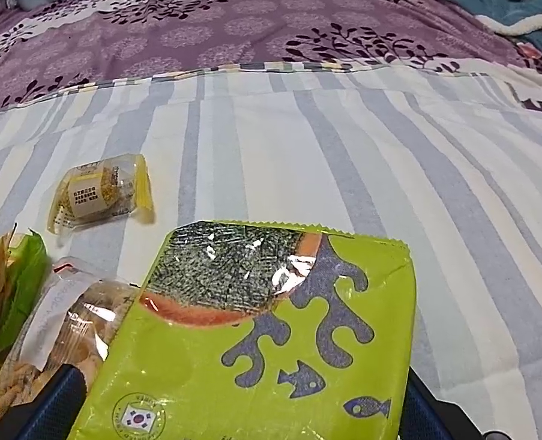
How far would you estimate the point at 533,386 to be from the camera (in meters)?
0.13

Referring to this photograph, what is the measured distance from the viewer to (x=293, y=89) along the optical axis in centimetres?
44.9

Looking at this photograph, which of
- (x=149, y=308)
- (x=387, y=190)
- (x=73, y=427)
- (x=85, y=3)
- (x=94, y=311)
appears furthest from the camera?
(x=85, y=3)

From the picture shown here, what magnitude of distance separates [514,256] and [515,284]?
0.02 metres

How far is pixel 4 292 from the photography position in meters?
0.14

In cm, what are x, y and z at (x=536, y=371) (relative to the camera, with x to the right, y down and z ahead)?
(13.2, 6.7, 13.4)

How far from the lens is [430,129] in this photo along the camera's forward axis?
286 millimetres

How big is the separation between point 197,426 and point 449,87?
551 millimetres

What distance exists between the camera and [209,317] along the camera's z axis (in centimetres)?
9.8

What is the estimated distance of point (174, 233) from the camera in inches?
4.67

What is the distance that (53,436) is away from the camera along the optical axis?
71mm

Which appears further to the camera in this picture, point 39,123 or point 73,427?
point 39,123

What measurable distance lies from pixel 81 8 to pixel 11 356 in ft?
3.49

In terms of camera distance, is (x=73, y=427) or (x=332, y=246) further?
(x=332, y=246)

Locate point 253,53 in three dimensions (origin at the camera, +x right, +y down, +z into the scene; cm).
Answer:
(-2.2, -26.2, 53.9)

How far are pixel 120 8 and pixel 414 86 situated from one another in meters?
0.73

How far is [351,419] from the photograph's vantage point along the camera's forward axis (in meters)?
0.08

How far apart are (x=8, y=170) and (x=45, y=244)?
0.445 ft

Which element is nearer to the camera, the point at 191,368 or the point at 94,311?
the point at 191,368

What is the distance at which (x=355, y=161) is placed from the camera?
9.68 inches

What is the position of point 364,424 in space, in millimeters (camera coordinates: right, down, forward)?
(23, 47, 76)

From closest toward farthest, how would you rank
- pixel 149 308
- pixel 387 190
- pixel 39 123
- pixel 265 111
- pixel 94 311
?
pixel 149 308, pixel 94 311, pixel 387 190, pixel 265 111, pixel 39 123

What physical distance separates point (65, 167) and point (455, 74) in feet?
1.86
